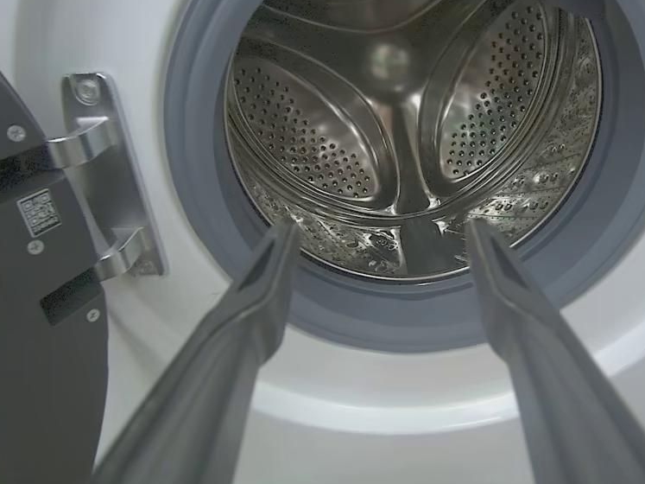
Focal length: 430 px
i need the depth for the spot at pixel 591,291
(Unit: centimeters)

32.4 cm

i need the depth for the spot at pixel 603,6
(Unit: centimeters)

23.2 cm

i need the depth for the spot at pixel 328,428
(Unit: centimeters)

39.6 cm

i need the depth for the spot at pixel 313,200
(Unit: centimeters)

71.9 cm

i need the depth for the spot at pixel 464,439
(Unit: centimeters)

39.9 cm

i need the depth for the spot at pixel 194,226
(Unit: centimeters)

31.2 cm

